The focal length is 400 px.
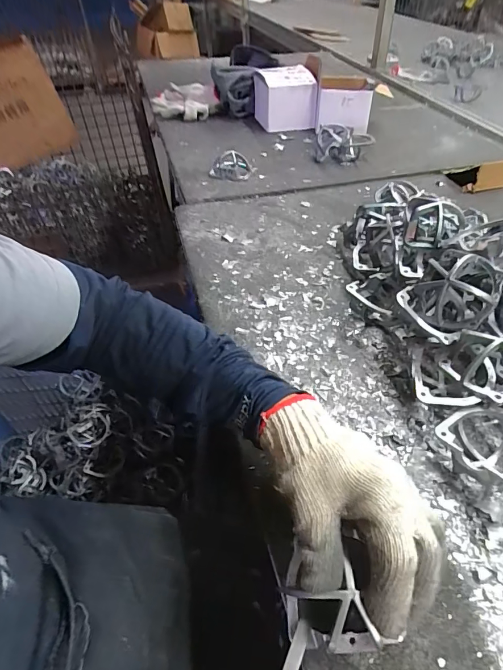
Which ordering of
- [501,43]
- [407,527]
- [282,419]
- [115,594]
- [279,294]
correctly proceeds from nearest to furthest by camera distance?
[407,527] < [282,419] < [115,594] < [279,294] < [501,43]

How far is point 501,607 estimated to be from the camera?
281mm

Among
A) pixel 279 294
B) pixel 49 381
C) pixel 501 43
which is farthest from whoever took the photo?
pixel 501 43

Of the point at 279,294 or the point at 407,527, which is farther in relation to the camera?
the point at 279,294

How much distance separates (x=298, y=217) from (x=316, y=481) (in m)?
0.57

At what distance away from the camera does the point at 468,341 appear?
39.7 cm

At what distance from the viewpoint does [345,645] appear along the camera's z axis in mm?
251

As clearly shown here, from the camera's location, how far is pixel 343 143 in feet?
2.97

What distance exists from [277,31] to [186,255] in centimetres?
231.0

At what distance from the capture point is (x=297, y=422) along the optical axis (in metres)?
0.31

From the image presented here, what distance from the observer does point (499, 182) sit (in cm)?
82.4

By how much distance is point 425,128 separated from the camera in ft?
3.65

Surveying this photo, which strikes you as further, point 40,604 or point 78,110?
point 78,110

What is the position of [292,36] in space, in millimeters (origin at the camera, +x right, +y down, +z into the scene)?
(215, -1515, 2095)

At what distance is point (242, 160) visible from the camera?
2.858ft

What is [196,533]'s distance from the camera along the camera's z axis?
1.703ft

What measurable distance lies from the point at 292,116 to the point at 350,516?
3.440ft

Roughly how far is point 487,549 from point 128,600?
326 millimetres

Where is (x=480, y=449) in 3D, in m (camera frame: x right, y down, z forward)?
(0.231, 0.116, 0.380)

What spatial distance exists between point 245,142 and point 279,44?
67.17 inches

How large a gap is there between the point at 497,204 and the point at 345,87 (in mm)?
497

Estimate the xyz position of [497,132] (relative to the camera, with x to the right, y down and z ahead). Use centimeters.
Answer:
(63.8, -52.3, 102.1)

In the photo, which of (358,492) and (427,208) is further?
(427,208)
